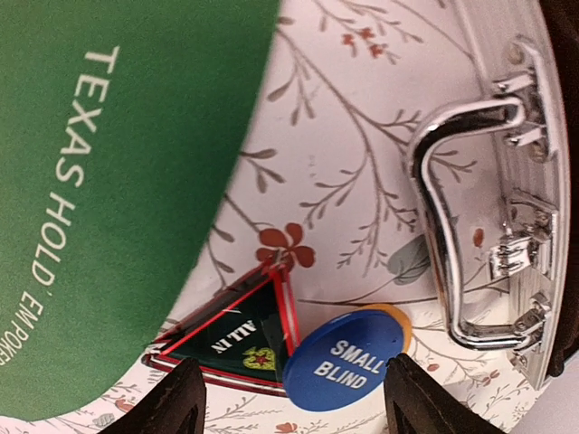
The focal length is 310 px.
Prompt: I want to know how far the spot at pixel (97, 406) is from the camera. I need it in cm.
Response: 11 centimetres

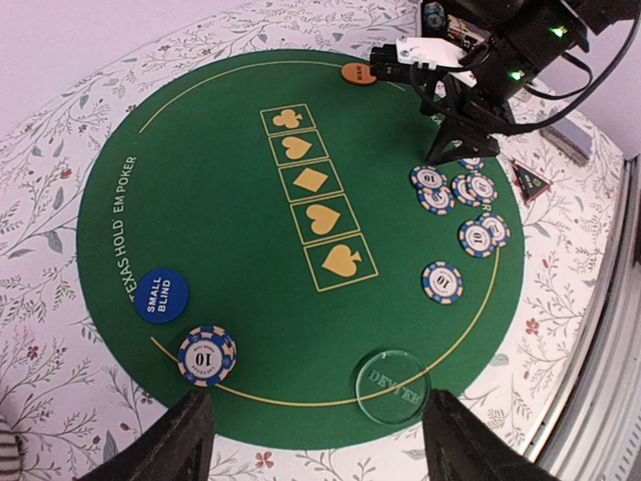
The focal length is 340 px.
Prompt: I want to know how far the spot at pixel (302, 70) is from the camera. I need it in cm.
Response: 42 centimetres

